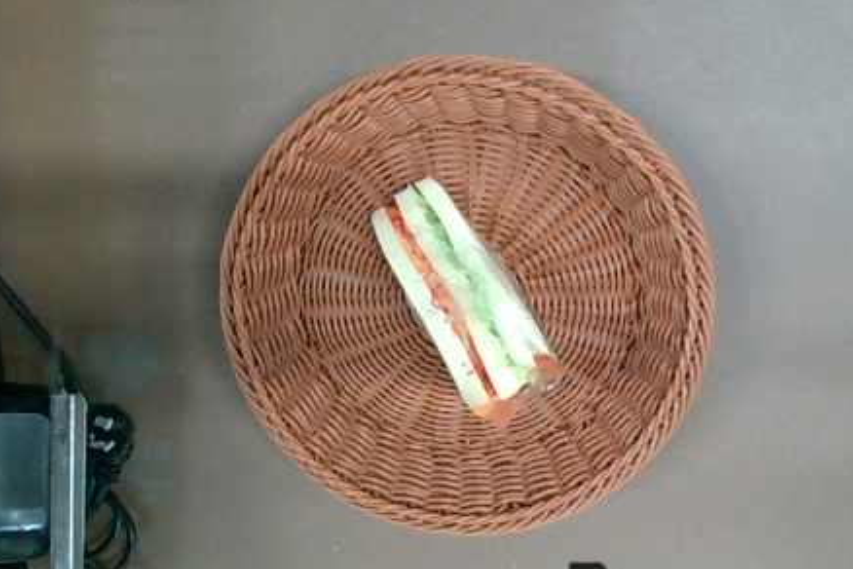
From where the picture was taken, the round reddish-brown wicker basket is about 492 millimeters away.
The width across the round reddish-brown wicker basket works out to 292 millimeters.
